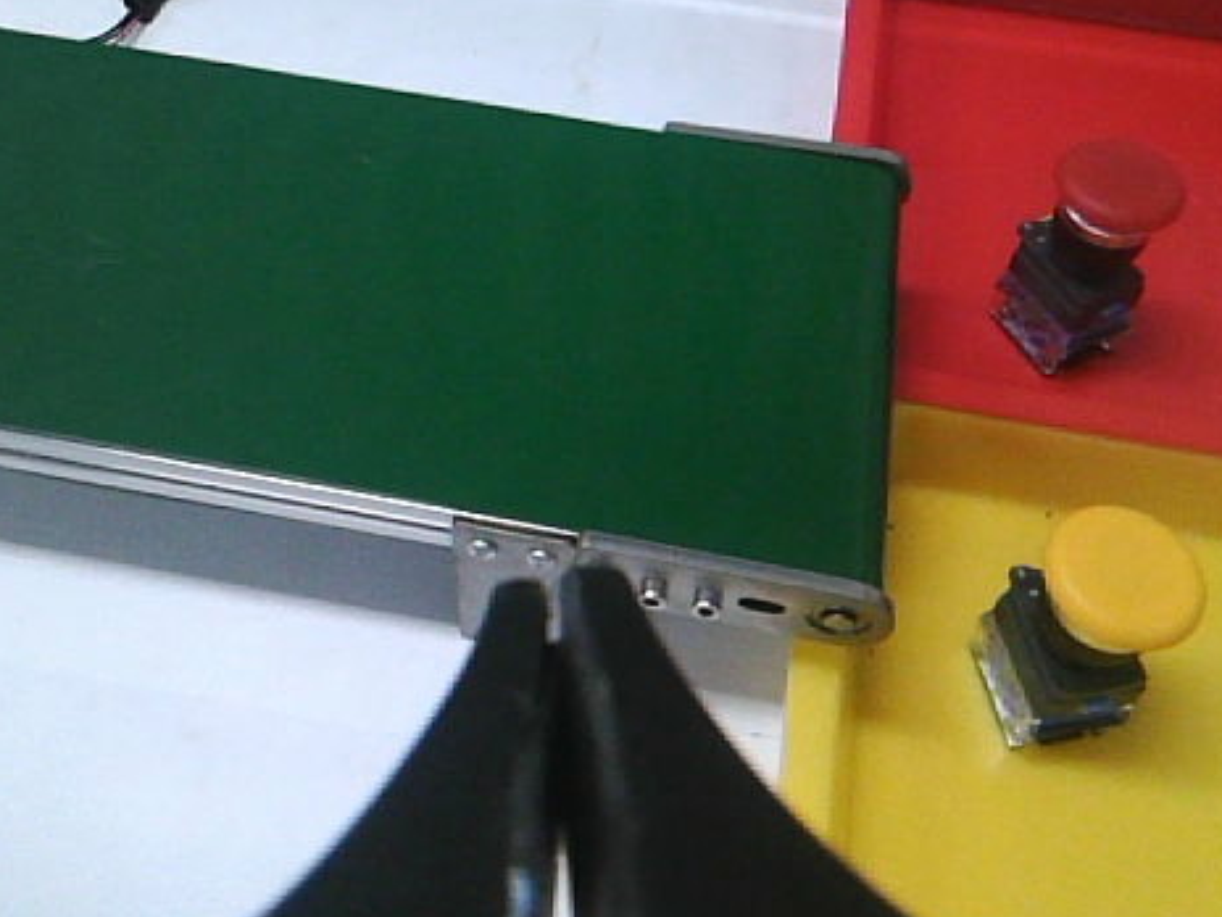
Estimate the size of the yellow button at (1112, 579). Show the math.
Actual size ≈ 3.7 cm
Edges: (1046, 579), (1202, 579)
Size in the image = 1202 − 1046 = 156 px
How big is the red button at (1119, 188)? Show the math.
Actual size ≈ 3.6 cm
Edges: (1060, 188), (1183, 188)
Size in the image = 1183 − 1060 = 123 px
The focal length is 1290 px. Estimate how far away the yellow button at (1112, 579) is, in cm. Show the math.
Distance from the camera = focal length × actual size ÷ size in the image = 1290 × 3.7 ÷ 156 = 30.6 cm
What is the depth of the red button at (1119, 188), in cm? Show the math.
Distance from the camera = focal length × actual size ÷ size in the image = 1290 × 3.6 ÷ 123 = 37.8 cm
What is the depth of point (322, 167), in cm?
40.5
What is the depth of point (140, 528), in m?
0.41
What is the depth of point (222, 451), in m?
0.34
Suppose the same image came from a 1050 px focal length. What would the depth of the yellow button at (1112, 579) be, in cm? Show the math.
Distance from the camera = focal length × actual size ÷ size in the image = 1050 × 3.7 ÷ 156 = 24.9 cm
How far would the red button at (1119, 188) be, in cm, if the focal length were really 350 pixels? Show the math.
Distance from the camera = focal length × actual size ÷ size in the image = 350 × 3.6 ÷ 123 = 10.2 cm
